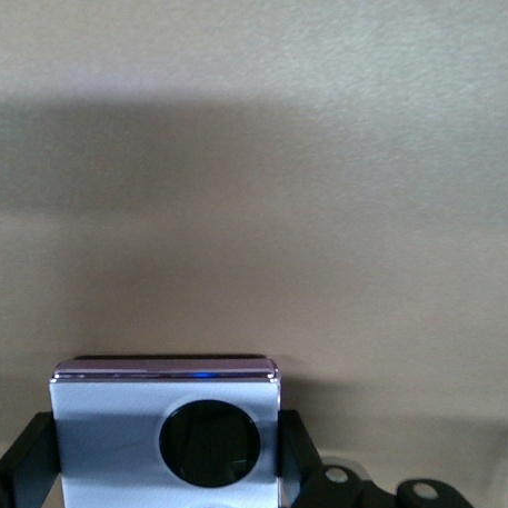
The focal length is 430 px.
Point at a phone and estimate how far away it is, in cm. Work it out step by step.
Pixel: (167, 438)
Edges: (59, 444), (276, 444)
Size in pixels = 276 - 59 = 217 px
Real size ≈ 6.9 cm
Depth = focal length × real size / size in pixels = 430 × 6.9 / 217 = 13.7 cm
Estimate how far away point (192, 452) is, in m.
0.132
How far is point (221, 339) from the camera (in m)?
0.144
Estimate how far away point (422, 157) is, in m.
0.120
